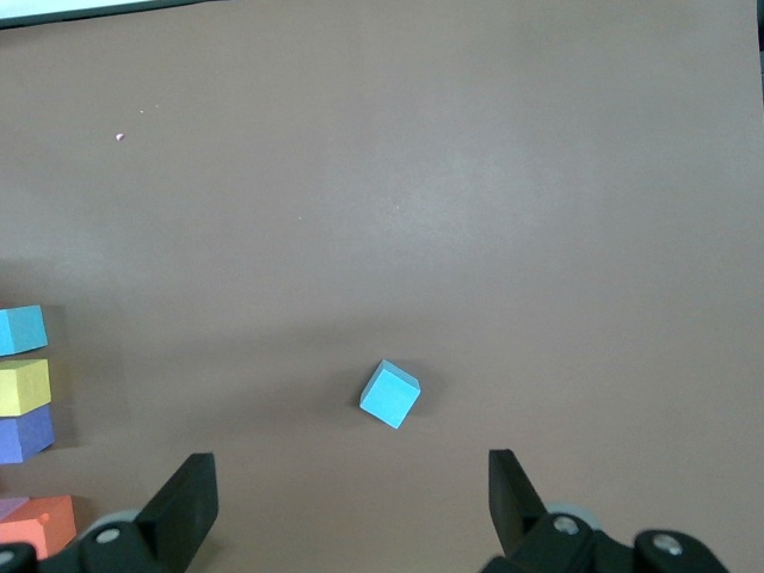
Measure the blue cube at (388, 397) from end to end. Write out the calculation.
Real size ≈ 7.2 cm
Edge pixels: (377, 417), (404, 371)
Size in the image = √((404 − 377)² + (417 − 371)²) = 53 px
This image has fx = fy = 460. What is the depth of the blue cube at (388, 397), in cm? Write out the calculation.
Distance = focal length × real size / size in the image = 460 × 7.2 / 53 = 62.5 cm
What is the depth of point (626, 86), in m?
0.639
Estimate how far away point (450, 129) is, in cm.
64.1
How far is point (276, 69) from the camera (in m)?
0.631
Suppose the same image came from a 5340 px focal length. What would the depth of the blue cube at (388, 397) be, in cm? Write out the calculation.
Distance = focal length × real size / size in the image = 5340 × 7.2 / 53 = 725.4 cm
